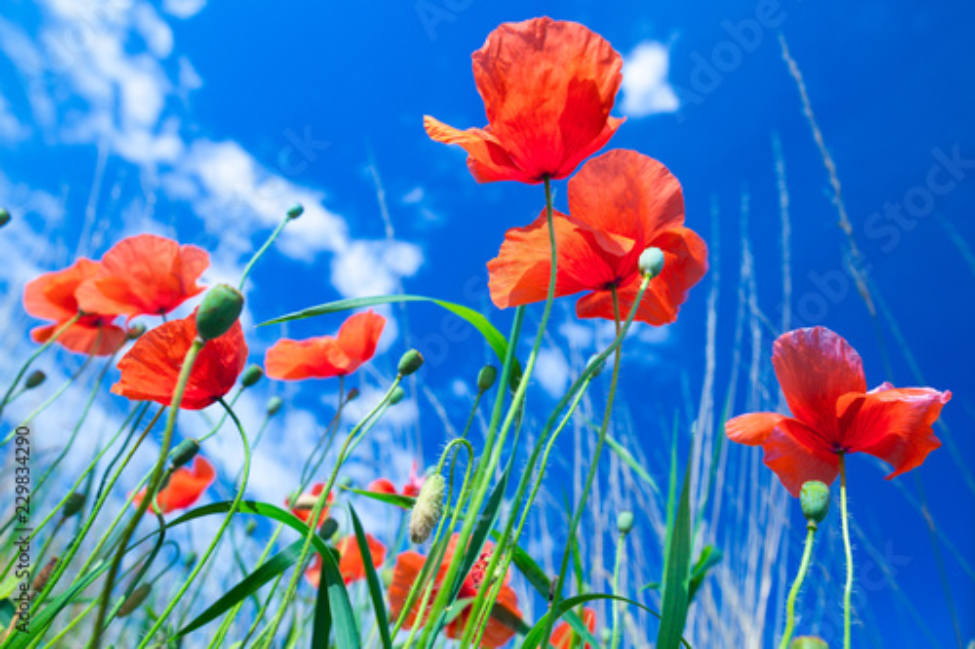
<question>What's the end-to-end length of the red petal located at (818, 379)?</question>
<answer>4.1 cm</answer>
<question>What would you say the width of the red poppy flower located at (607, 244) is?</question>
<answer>6.6 cm</answer>
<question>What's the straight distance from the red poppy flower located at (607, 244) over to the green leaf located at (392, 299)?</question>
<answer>6.8 cm</answer>
